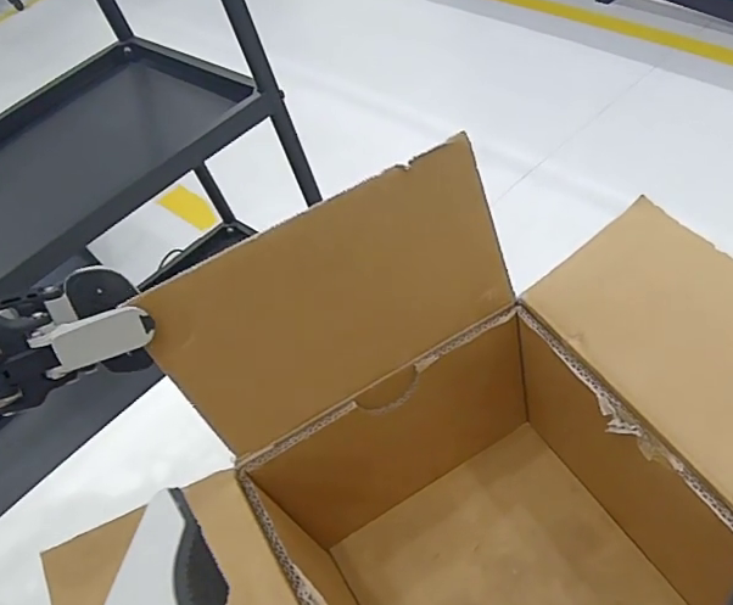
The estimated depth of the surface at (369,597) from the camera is 0.462 m.
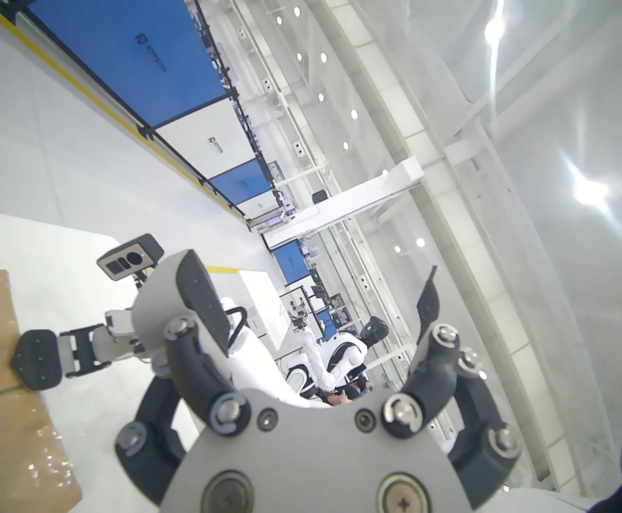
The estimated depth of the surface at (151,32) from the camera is 1.679 m.
